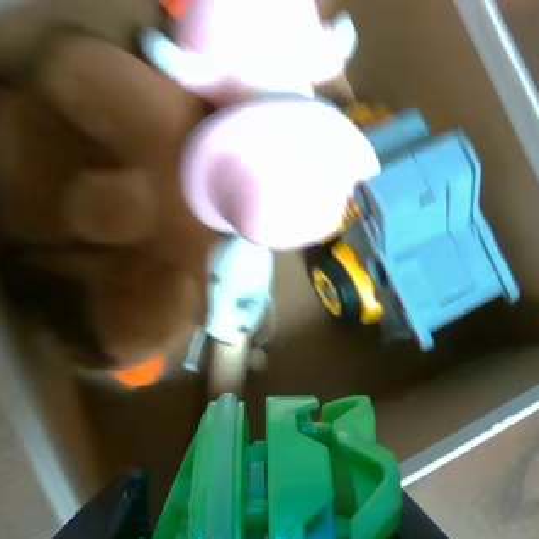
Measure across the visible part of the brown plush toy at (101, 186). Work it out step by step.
Physical size ≈ 10.9 cm
Endpoints: (48, 45), (167, 359)
Size in pixels = √((167 - 48)² + (359 - 45)²) = 336 px
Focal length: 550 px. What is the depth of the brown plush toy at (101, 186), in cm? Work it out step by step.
Depth = focal length · physical size / size in pixels = 550 · 10.9 / 336 = 17.8 cm
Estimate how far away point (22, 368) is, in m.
0.160
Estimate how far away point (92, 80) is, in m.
0.162
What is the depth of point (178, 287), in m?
0.190
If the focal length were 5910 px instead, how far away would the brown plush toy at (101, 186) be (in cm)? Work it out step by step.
Depth = focal length · physical size / size in pixels = 5910 · 10.9 / 336 = 191.7 cm
